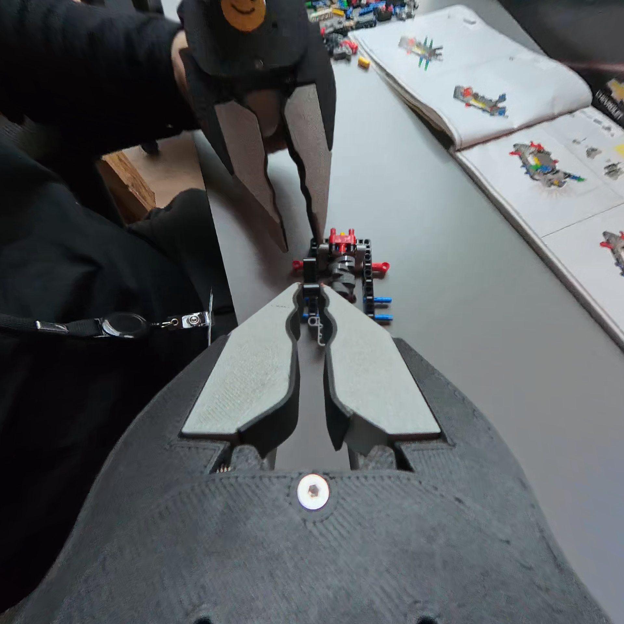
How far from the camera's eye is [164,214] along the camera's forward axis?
0.412m

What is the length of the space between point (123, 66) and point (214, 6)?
148 millimetres

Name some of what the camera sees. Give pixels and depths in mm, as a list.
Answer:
- open instruction booklet [473, 84]: 331 mm
- narrow black beam [310, 270]: 159 mm
- lanyard clip [124, 326]: 210 mm

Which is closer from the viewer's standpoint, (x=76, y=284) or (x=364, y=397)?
(x=364, y=397)

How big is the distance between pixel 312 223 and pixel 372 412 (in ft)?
0.539

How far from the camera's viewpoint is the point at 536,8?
36.0 centimetres

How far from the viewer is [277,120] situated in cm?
20.4

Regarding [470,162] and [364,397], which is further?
[470,162]

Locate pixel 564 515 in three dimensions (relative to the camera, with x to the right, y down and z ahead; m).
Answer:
(0.170, 0.137, 0.176)

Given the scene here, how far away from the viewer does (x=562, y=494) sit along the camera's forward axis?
0.594 ft

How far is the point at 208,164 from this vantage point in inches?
11.58

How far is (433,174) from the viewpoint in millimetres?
286

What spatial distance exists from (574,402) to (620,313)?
9.4 cm

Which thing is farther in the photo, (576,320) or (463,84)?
(463,84)

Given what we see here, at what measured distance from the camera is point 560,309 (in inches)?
9.04

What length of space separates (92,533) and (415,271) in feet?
0.826

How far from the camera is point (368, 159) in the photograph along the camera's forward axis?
0.295 m

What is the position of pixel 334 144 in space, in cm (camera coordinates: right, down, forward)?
(2.7, -19.5, 30.4)
